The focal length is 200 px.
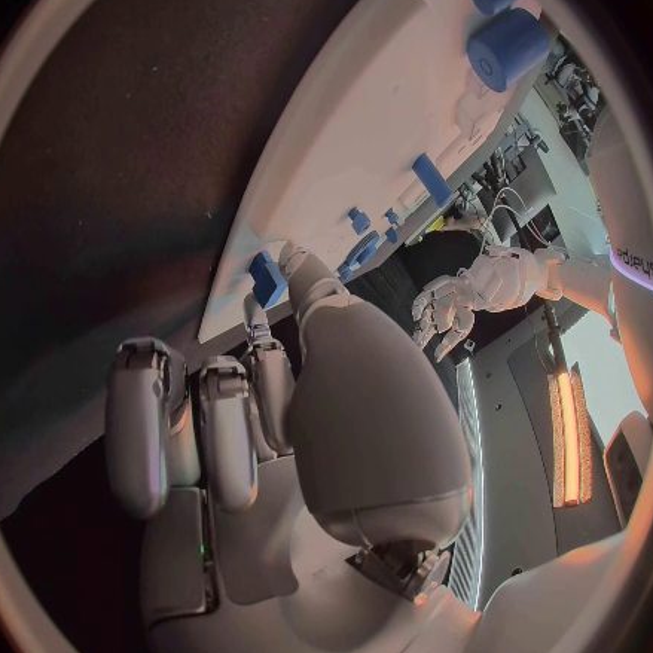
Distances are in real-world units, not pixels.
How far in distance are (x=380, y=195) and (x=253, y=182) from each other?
12.0 centimetres

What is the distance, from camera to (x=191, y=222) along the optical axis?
66 mm

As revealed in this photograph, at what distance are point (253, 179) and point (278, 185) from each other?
0.46 inches

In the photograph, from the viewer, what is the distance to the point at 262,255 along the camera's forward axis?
0.384ft

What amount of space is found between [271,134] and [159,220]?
0.049 metres

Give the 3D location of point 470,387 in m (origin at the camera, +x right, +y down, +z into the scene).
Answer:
(1.957, 0.630, 2.286)

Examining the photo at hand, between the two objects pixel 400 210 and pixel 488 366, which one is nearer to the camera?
pixel 400 210

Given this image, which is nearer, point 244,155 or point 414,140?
point 244,155

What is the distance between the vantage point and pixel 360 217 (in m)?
0.132

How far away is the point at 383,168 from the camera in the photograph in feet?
0.374

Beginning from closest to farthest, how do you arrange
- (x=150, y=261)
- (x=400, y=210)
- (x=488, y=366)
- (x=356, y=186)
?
(x=150, y=261) < (x=356, y=186) < (x=400, y=210) < (x=488, y=366)

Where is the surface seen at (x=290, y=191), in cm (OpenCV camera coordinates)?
(-1.4, -4.5, 7.6)

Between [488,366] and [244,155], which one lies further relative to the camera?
[488,366]

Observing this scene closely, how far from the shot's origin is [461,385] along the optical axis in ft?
7.992

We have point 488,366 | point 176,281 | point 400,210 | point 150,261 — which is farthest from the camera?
point 488,366

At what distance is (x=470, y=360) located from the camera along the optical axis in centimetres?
272.4

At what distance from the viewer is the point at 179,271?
0.080 meters

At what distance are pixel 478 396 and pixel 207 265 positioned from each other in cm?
288.0

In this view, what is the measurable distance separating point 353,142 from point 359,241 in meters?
0.199

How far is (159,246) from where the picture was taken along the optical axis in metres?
0.060

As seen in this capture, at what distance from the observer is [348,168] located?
9.0 cm

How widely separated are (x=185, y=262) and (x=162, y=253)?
0.015 m

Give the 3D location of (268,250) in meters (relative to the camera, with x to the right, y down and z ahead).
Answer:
(-0.036, -0.039, 0.122)
